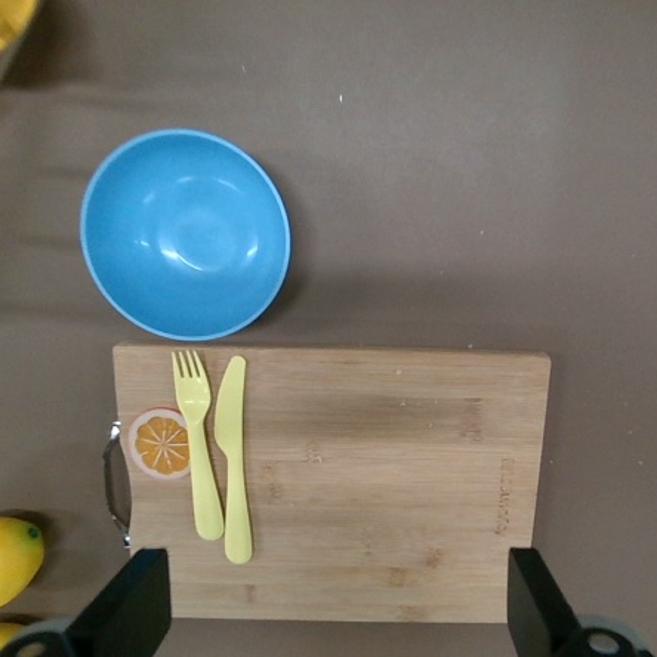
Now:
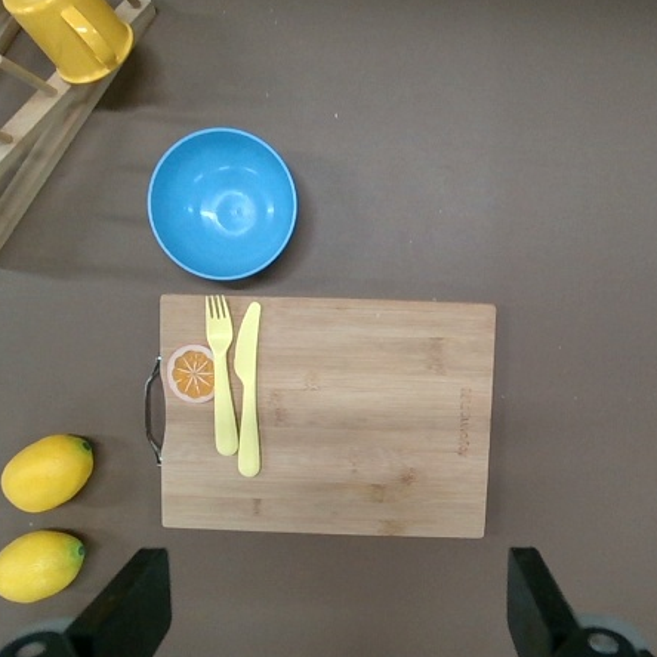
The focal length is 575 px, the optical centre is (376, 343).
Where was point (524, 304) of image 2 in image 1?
[585, 350]
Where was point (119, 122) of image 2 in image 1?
[36, 105]
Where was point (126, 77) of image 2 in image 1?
[41, 39]
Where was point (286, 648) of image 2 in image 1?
out of view
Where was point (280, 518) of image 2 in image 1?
[278, 606]
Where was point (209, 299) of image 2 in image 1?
[176, 354]
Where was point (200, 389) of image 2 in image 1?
[172, 464]
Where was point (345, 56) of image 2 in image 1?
[353, 10]
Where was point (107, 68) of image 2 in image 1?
[0, 38]
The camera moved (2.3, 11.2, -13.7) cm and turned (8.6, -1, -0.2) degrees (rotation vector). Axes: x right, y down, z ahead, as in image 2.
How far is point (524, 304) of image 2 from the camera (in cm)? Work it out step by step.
Match in image 1: (585, 350)
Lens distortion: small
Without the rotation = (585, 350) rotated by (-8.6, 1, 0.2) degrees = (599, 438)
Shift in y = 438 - 304 = 134 px
Pixels from centre = 438 - 343 = 95 px
Depth = (focal length * move down - pixels from centre * move ahead) / shift = (575 * 11.2 - 95 * (-13.7)) / 134 = (6440 - (-1301.5)) / 134 = 7741.5 / 134 = 57.8 cm
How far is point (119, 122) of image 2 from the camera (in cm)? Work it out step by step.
Match in image 1: (36, 105)
Lens distortion: small
Without the rotation = (36, 105) rotated by (-8.6, 1, 0.2) degrees = (66, 202)
Shift in y = 202 - 122 = 80 px
Pixels from centre = 202 - 343 = -141 px
Depth = (focal length * move down - pixels from centre * move ahead) / shift = (575 * 11.2 - (-141) * (-13.7)) / 80 = (6440 - 1931.7) / 80 = 4508.3 / 80 = 56.4 cm
